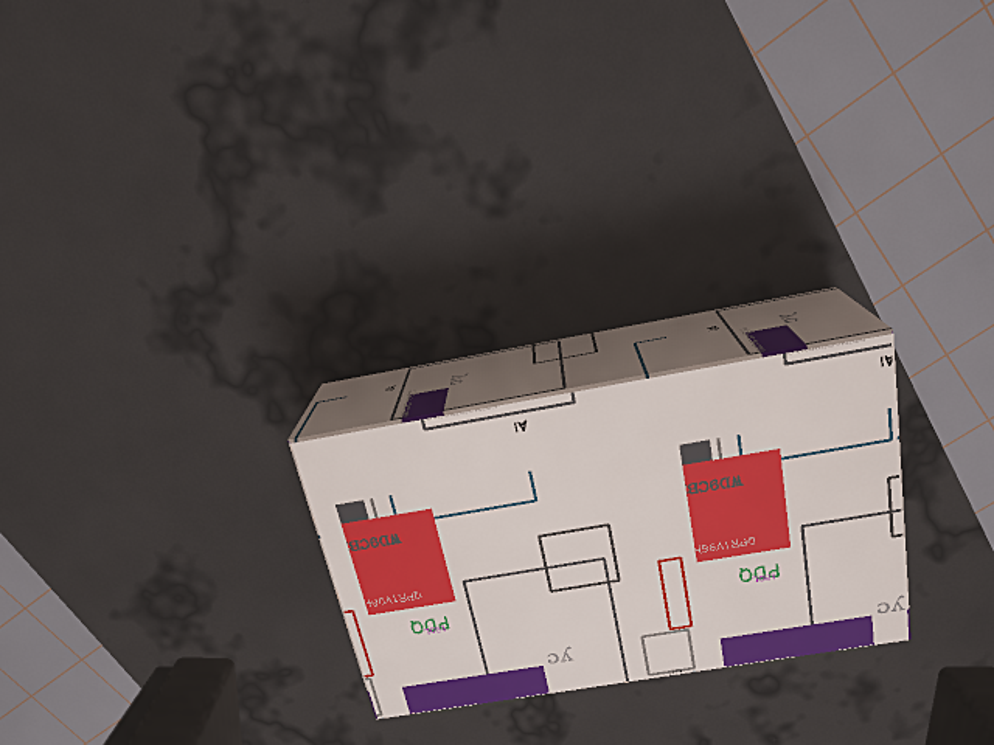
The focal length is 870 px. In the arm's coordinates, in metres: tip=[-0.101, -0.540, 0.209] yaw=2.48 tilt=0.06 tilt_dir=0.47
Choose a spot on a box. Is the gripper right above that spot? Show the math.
Box: at (614, 505)
Going straight down, the gripper lands at: (546, 327)
Error right in the image ≈ 0.017 m
Error up in the image ≈ -0.033 m
Image right, in the arm's axes = (cos(yaw), sin(yaw)) = (cos(2.48), sin(2.48)) = (-0.789, 0.614)
Image up, in the arm's axes = (-sin(yaw), cos(yaw)) = (-0.614, -0.789)
Move = error right × image right + error up × image up = 0.017 × (-0.789, 0.614) + (-0.033) × (-0.614, -0.789) = (0.007, 0.036) m
Target = tip + move = (-0.101, -0.540) + (0.007, 0.036) = (-0.094, -0.504) m
Length of the move = √(0.007² + 0.036²) = 0.037 m
Lined up (within 0.02 m)? 0.037 ≥ 0.02, so no
